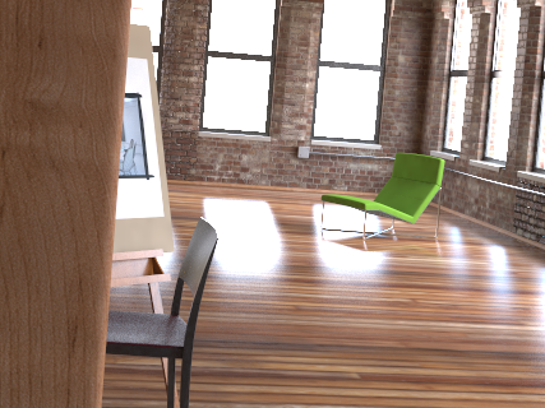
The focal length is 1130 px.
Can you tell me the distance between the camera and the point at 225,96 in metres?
14.7

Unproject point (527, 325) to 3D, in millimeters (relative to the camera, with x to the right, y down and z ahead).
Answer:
(1588, 756, 7061)

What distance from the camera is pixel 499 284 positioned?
28.1ft

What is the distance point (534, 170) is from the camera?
38.3 ft

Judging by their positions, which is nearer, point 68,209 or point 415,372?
point 68,209

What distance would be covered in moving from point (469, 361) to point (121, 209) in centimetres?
235

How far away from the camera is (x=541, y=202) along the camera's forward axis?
1105 centimetres

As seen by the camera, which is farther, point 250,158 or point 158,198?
point 250,158

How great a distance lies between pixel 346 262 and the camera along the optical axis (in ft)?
29.8

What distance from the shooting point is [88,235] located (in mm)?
892

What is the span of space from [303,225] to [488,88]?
10.6 ft

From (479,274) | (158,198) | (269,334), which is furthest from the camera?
(479,274)

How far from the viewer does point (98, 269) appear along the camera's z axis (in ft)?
2.94

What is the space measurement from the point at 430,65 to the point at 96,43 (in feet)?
46.7

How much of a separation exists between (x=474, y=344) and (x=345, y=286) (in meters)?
1.69

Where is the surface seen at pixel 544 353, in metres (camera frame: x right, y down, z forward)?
(1.51, 0.83, 6.30)

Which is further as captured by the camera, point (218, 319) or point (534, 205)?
point (534, 205)

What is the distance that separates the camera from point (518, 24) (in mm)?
11896

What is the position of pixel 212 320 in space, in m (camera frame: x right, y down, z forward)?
(-0.34, 0.66, 6.46)

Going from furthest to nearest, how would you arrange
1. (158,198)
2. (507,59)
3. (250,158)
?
1. (250,158)
2. (507,59)
3. (158,198)

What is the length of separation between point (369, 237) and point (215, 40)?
4974 mm

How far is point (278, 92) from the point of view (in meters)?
14.7

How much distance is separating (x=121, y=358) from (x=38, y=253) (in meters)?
4.64
